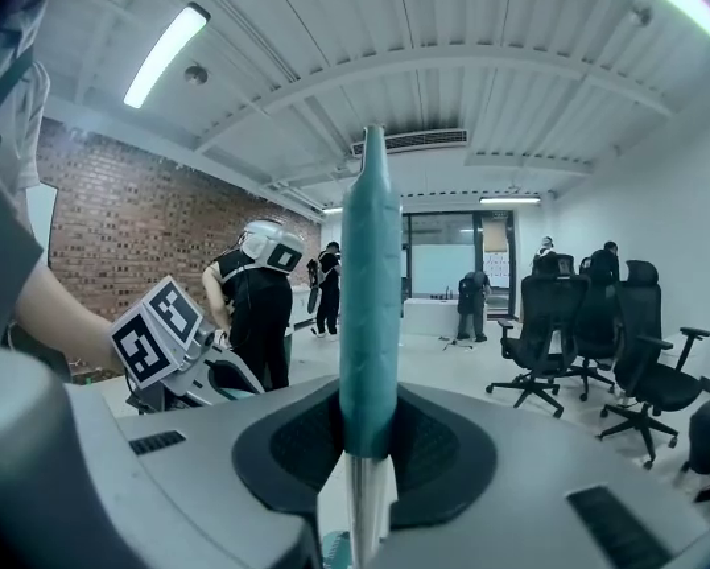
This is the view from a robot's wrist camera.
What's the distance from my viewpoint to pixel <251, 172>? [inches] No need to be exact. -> I'd estimate 114in.
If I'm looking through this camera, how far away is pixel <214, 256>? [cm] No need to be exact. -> It's roughly 254cm from the lens.
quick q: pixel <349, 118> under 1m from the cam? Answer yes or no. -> no
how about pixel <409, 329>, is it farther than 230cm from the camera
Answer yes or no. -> yes
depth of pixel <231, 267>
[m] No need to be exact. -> The depth is 1.01m.
